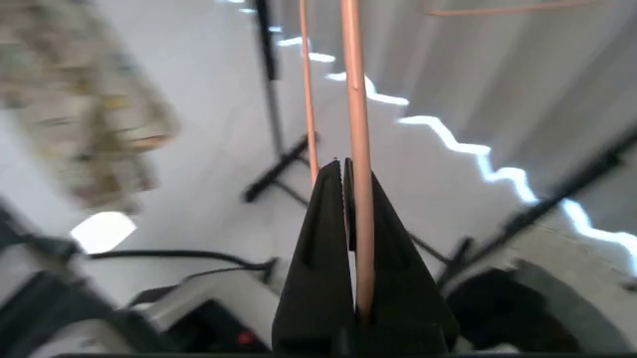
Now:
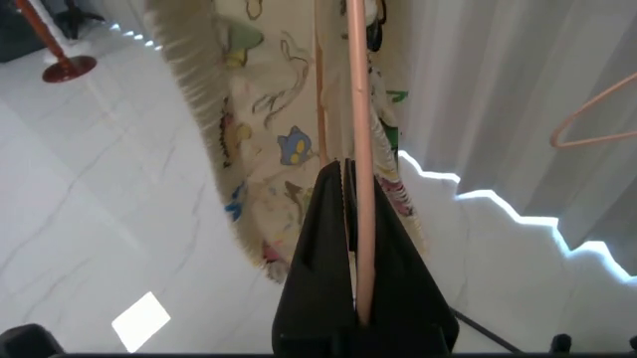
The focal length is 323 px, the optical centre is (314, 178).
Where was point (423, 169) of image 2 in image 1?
[376, 91]
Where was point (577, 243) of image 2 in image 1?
[498, 166]
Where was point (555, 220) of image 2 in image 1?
[487, 148]
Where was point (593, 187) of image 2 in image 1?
[516, 117]
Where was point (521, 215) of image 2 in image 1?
[458, 142]
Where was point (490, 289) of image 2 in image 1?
[413, 203]
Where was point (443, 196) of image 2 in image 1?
[388, 119]
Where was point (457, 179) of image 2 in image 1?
[403, 104]
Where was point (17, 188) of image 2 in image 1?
out of view
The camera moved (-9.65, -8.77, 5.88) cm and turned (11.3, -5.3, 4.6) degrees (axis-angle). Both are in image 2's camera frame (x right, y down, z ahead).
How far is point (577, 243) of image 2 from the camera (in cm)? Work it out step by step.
In image 1: (498, 166)
Lens distortion: too large to triangulate
Depth by eye ≈ 111.3 cm
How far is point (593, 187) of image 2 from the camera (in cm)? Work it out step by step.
In image 1: (516, 117)
Lens distortion: too large to triangulate
Depth by eye ≈ 100.7 cm
